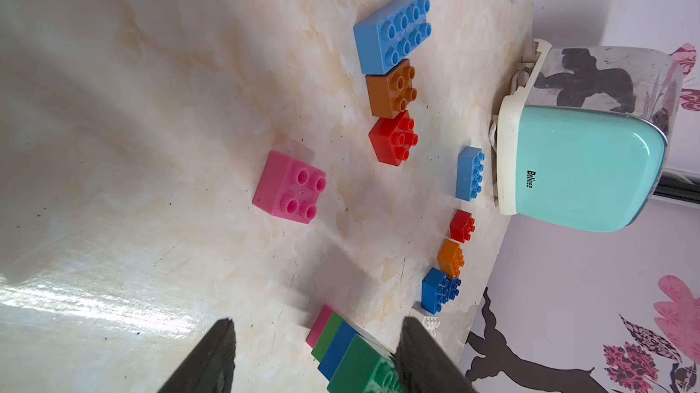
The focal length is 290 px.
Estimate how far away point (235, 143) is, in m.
0.148
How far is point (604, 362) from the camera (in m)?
0.609
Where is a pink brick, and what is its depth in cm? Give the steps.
Pixel: (291, 184)
Edge pixels: (260, 178), (318, 198)
Size in pixels = √((318 − 260)² + (198 − 178)²) = 61 px
Physical size ≈ 3.5 cm
Distance = focal length × physical size ÷ size in pixels = 290 × 3.5 ÷ 61 = 16.6 cm
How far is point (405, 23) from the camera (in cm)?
19.3
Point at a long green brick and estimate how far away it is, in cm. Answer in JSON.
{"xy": [364, 385], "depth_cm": 15.1}
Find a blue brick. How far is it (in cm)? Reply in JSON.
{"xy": [395, 28], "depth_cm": 18.9}
